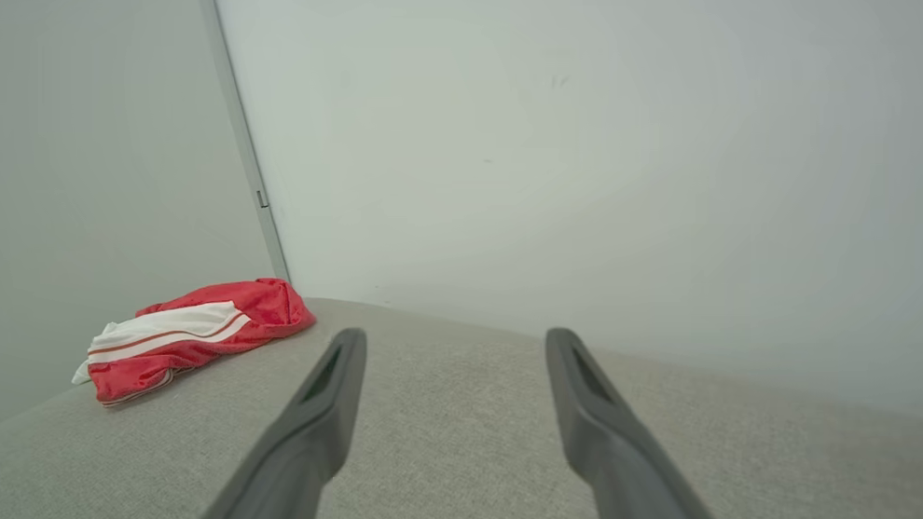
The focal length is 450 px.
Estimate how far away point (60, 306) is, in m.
0.69
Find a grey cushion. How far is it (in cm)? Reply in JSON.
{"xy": [881, 510], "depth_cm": 23.7}
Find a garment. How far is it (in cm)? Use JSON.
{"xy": [239, 314], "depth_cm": 50.5}
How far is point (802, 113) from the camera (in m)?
0.43
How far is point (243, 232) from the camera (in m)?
0.94
